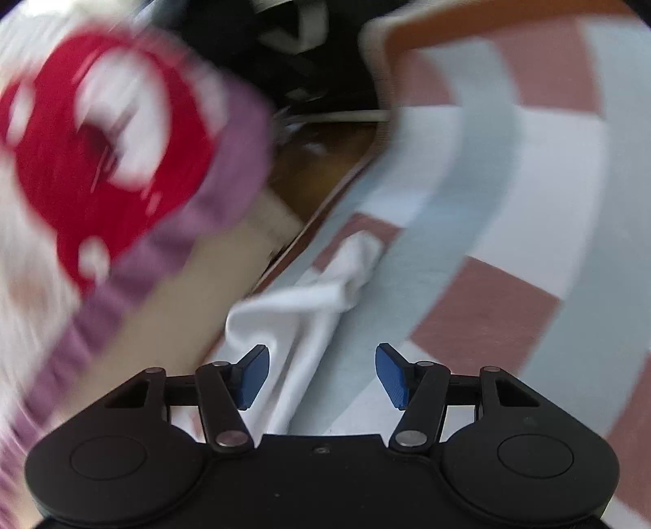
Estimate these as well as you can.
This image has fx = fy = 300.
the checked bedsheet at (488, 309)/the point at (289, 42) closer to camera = checked bedsheet at (488, 309)
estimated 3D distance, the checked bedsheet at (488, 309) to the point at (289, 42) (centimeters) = 29.0
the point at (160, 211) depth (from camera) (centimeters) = 23.6
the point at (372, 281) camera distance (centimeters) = 23.5
